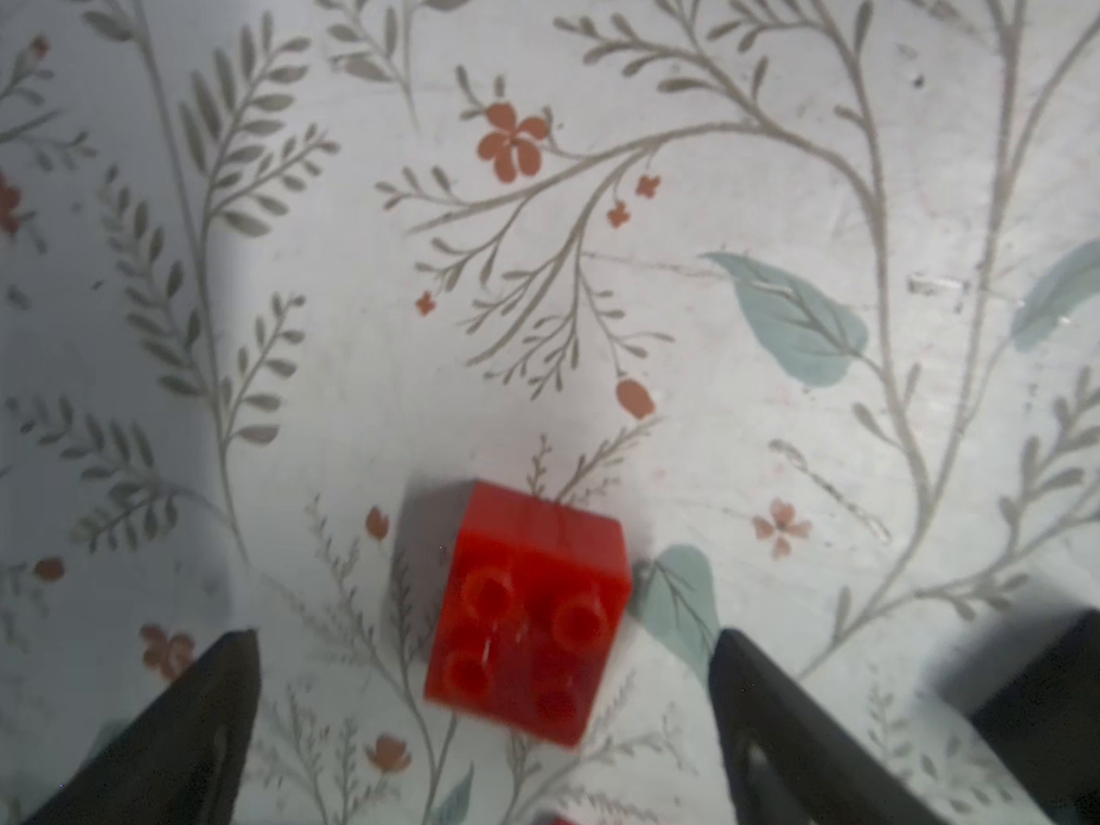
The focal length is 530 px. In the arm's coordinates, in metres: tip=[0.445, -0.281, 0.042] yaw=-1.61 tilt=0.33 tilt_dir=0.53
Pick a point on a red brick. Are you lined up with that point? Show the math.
Red brick: pixel (530, 613)
Going straight down, the gripper lands at: (479, 648)
Gap right in the image ≈ 0.009 m
Gap up in the image ≈ 0.006 m
Image right, in the arm's axes = (cos(yaw), sin(yaw)) = (cos(-1.61), sin(-1.61)) = (-0.039, -0.999)
Image up, in the arm's axes = (-sin(yaw), cos(yaw)) = (0.999, -0.039)
Move = gap right × image right + gap up × image up = 0.009 × (-0.039, -0.999) + 0.006 × (0.999, -0.039) = (0.006, -0.009) m
Goal = tip + move = (0.445, -0.281) + (0.006, -0.009) = (0.451, -0.290) m
Length of the move = √(0.006² + (-0.009)²) = 0.011 m
Lined up (within 0.02 m)? 0.011 < 0.02, so yes
